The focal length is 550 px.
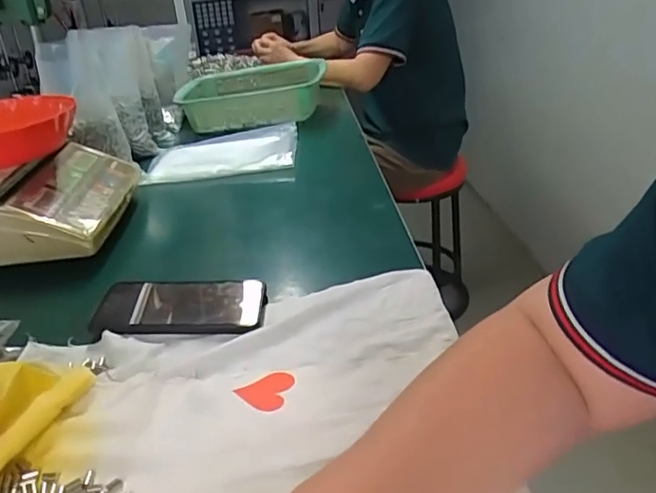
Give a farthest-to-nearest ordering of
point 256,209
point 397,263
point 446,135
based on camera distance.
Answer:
point 446,135
point 256,209
point 397,263

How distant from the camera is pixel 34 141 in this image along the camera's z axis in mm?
688

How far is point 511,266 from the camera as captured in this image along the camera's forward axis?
1784mm

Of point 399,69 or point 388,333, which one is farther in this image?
point 399,69

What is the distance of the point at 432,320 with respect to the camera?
1.610 feet

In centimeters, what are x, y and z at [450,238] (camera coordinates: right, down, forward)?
(38.0, -2.2, 178.7)

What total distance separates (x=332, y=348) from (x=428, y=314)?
0.314 ft

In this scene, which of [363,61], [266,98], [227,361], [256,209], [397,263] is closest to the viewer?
[227,361]

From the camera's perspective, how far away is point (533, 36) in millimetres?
1550

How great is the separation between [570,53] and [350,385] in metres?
1.518

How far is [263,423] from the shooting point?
0.394 m

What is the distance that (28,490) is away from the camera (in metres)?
0.346

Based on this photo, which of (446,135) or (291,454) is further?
(446,135)

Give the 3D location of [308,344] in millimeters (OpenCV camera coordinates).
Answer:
(-17, 85, 474)

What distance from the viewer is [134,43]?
1.027 metres

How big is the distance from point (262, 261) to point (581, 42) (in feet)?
4.713

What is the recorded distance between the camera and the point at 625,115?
1.790 meters

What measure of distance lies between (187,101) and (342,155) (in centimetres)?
42.1

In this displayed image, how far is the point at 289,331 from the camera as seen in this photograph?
1.589 feet

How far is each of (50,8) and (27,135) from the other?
0.917m

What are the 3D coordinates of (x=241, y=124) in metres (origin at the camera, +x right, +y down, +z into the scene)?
(-0.174, -0.241, 1.095)

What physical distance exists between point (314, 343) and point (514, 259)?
4.687 feet

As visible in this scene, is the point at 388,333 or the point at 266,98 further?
the point at 266,98
